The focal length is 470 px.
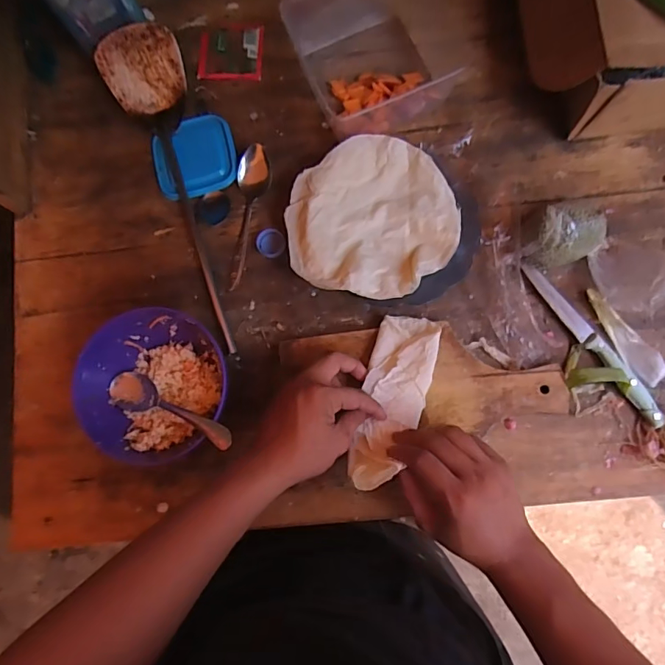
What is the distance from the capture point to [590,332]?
508mm

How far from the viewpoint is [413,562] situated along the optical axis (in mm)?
501

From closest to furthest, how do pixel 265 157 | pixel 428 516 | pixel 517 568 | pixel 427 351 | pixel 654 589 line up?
pixel 517 568 → pixel 428 516 → pixel 427 351 → pixel 265 157 → pixel 654 589

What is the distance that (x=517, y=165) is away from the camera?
0.553 metres

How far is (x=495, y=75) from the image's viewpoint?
567mm

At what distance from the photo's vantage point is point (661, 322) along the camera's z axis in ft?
1.671

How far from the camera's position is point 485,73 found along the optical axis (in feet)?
1.865

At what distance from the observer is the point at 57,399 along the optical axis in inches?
20.78

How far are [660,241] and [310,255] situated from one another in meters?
0.386

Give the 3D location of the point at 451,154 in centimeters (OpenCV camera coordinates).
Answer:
(13.6, -20.4, 54.8)

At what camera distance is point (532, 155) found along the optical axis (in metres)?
0.555

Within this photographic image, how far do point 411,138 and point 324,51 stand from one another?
0.484 feet

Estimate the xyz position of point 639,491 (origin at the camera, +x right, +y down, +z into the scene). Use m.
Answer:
(0.316, 0.165, 0.486)

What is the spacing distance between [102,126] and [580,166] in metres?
0.571

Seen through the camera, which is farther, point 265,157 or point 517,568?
point 265,157

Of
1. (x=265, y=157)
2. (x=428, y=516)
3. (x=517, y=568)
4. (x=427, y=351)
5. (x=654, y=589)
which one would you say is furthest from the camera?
(x=654, y=589)

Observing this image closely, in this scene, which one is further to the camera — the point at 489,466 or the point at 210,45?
the point at 210,45

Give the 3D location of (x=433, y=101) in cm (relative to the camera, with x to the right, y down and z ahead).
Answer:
(11.7, -26.7, 55.5)

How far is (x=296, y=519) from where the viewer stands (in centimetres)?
50.4

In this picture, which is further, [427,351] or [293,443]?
[427,351]

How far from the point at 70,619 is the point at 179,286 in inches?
13.92

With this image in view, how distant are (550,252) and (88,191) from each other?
53.3cm

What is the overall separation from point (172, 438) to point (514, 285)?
0.393 meters
